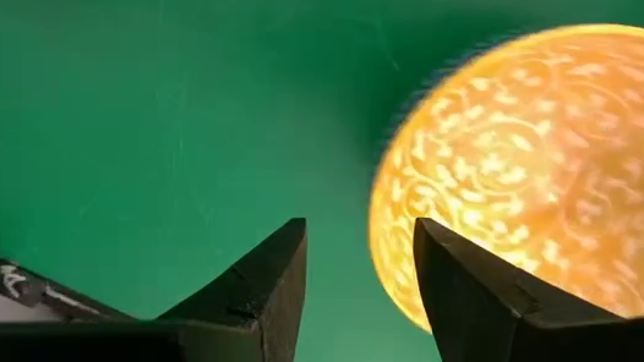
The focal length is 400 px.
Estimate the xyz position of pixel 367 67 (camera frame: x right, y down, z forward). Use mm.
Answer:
(18, -45, 157)

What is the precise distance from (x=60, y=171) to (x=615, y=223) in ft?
0.778

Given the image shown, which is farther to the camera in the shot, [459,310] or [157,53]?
[157,53]

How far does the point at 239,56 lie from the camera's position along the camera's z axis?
16.0 centimetres

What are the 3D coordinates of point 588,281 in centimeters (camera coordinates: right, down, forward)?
(10.0, 3.8, 14.7)

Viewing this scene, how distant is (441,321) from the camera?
8.9cm

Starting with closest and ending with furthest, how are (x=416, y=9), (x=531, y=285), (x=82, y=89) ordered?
(x=531, y=285) → (x=416, y=9) → (x=82, y=89)

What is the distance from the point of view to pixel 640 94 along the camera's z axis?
0.129m

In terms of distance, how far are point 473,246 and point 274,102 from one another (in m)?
0.106

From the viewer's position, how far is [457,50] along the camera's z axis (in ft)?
0.497

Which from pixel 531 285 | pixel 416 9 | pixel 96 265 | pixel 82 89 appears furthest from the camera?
pixel 96 265

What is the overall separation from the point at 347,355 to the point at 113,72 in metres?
0.186

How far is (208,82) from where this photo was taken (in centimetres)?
16.6

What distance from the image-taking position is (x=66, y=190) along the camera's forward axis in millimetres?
195

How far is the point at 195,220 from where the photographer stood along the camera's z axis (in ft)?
0.642

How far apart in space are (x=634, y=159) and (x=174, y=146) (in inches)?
7.14

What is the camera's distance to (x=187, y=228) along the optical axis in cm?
19.8

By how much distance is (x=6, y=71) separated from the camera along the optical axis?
0.172 m

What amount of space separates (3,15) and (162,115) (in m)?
0.071

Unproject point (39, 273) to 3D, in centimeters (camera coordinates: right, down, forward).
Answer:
(-15.3, 5.0, 22.0)

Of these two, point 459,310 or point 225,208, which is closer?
point 459,310

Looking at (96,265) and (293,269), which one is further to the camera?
(96,265)

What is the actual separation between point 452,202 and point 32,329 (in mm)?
142
